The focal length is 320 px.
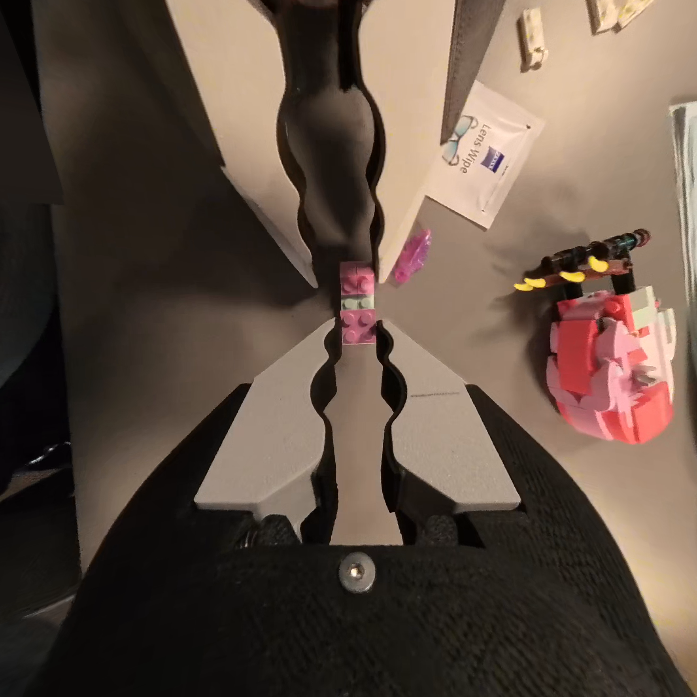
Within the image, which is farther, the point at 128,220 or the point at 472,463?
the point at 128,220

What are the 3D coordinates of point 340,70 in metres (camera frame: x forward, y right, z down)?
(0.149, -0.003, -0.128)

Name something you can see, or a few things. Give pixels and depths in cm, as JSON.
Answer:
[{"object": "white sachet", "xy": [482, 157], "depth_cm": 15.3}, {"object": "pink brick", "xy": [358, 329], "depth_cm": 14.7}]

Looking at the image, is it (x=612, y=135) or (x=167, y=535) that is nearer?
(x=167, y=535)

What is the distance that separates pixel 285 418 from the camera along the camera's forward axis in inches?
3.30

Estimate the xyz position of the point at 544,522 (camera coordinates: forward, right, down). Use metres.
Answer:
(0.059, 0.037, 0.033)

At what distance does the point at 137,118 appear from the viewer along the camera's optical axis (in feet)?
0.50

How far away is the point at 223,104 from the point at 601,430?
19.0 cm

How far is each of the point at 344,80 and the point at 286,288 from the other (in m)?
0.10

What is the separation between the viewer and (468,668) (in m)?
0.04

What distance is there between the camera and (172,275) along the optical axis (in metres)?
0.16

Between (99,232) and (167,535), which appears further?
(99,232)

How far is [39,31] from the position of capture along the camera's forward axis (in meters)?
0.15

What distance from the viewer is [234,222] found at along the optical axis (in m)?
0.16

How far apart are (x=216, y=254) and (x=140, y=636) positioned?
0.485ft

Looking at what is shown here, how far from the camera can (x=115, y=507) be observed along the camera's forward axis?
0.563 ft

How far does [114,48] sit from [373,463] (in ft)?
0.76

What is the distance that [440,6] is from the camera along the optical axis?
7.9 centimetres
